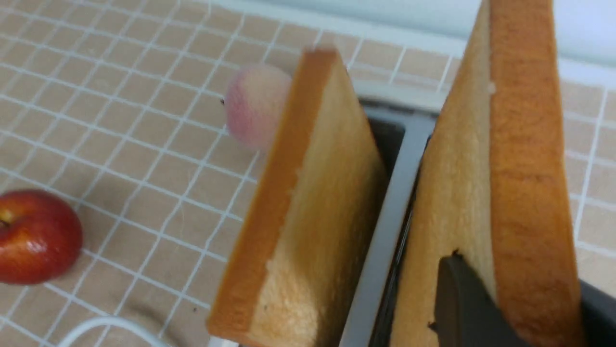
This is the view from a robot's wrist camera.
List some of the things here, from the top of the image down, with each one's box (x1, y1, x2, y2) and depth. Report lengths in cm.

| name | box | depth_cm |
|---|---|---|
| pink peach | [224, 64, 292, 150] | 39.7 |
| red apple | [0, 189, 83, 285] | 36.9 |

